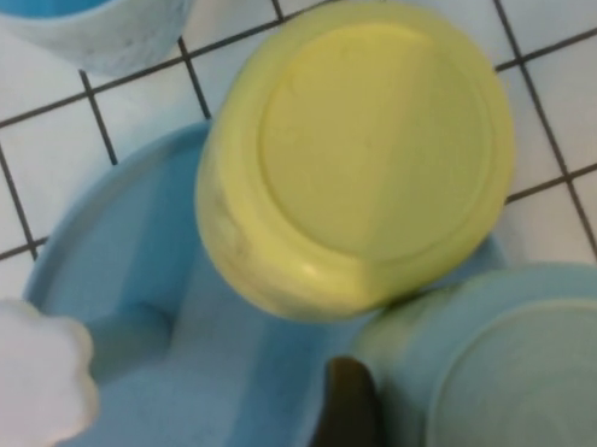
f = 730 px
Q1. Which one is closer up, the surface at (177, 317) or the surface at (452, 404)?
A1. surface at (452, 404)

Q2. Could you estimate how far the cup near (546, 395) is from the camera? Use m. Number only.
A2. 0.103

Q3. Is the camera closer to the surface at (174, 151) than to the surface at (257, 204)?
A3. no

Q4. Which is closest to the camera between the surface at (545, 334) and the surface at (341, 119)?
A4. surface at (545, 334)

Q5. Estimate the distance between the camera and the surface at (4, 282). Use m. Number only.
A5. 0.280

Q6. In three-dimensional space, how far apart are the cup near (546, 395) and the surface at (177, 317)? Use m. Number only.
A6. 0.194

